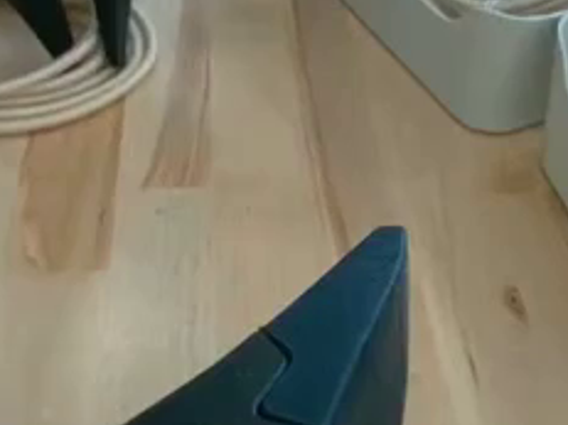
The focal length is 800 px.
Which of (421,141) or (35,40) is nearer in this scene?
(421,141)

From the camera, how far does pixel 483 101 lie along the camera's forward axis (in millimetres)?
421

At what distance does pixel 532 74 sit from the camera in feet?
1.331

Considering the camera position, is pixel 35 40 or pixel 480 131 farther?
pixel 35 40

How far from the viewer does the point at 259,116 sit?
43.8 cm

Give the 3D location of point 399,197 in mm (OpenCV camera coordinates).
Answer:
(58, -7, 394)

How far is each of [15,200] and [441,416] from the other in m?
0.213

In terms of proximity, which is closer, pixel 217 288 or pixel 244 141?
pixel 217 288

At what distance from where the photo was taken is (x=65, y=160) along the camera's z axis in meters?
0.410

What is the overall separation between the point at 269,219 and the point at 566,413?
15.8 centimetres

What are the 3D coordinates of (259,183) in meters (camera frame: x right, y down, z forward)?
(-0.010, -0.015, 0.401)

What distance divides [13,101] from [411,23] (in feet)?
0.693

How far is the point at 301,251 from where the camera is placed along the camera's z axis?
1.213ft

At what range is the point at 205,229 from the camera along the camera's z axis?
37.9 cm

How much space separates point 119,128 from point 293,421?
0.379 m

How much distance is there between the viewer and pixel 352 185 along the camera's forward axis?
400mm

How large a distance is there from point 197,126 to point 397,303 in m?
0.351

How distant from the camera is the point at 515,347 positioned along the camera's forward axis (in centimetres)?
33.2

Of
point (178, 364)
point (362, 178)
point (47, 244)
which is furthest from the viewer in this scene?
point (362, 178)

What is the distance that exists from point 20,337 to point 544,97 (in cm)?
27.5

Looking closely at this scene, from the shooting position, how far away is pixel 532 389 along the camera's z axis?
0.318 m

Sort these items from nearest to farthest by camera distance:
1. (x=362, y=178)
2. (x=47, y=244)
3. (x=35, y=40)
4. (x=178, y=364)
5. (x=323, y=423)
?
(x=323, y=423)
(x=178, y=364)
(x=47, y=244)
(x=362, y=178)
(x=35, y=40)

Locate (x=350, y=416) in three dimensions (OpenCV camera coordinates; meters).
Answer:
(0.006, 0.017, 0.070)
